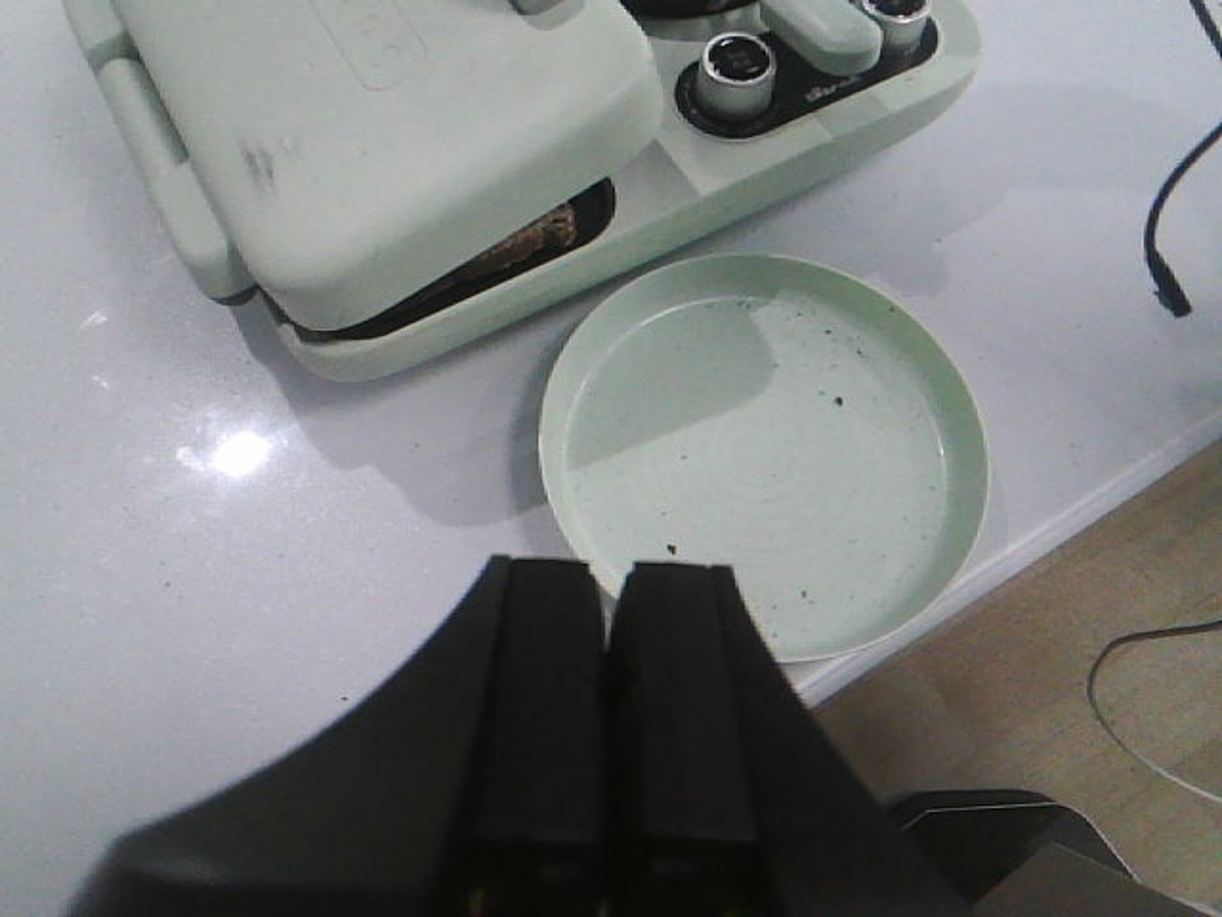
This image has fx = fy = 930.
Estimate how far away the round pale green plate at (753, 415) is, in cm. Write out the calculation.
True span ≈ 18.4 cm
Edges: (554, 367), (976, 529)
Span in pixels = √((976 − 554)² + (529 − 367)²) = 452 px
Depth = focal length × true span / span in pixels = 930 × 18.4 / 452 = 37.9 cm
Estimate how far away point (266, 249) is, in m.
0.320
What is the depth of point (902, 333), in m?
0.416
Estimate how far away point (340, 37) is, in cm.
34.4
